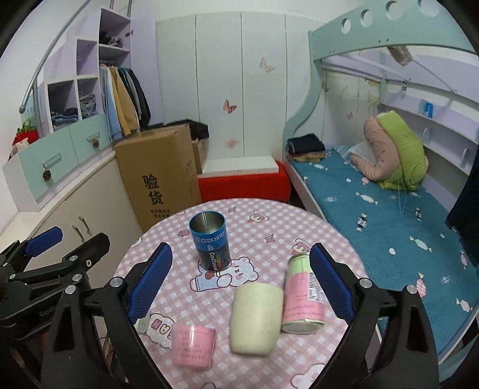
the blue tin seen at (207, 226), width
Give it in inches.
approximately 2.3 in
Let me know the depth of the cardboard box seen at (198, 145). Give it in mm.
approximately 1413 mm
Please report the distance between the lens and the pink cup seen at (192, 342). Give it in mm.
approximately 186 mm
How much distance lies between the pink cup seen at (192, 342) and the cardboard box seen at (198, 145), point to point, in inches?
approximately 54.6 in
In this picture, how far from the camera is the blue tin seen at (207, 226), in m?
approximately 0.342 m
